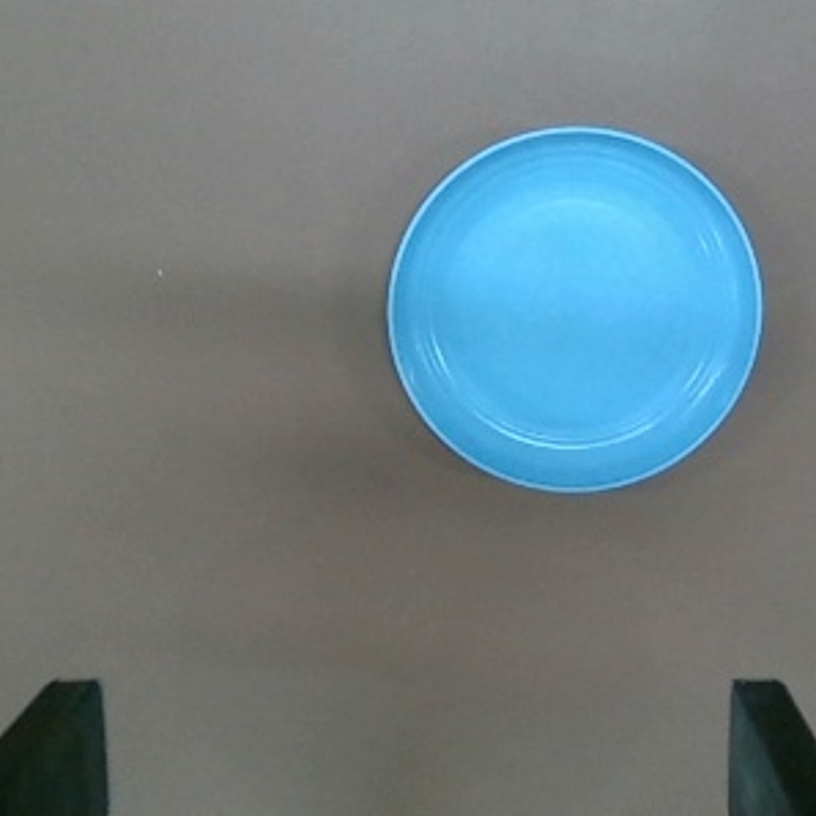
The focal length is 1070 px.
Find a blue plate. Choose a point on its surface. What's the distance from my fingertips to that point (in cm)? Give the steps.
Where the fingertips would meet: pixel (421, 703), depth ~ 16.4 cm
Blue plate: pixel (573, 291), depth ~ 57.4 cm
Ahead = object depth - fingertip depth = 57.4 - 16.4 = 41.0 cm
Right of the fingertips ~ 5.7 cm
Down from the fingertips ~ -6.8 cm
Total distance = sqrt(ahead**2 + right**2 + down**2) = sqrt(41.0**2 + 5.7**2 + (-6.8)**2) = 41.9 cm
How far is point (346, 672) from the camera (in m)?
0.624
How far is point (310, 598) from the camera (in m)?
0.615
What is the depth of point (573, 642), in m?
0.620
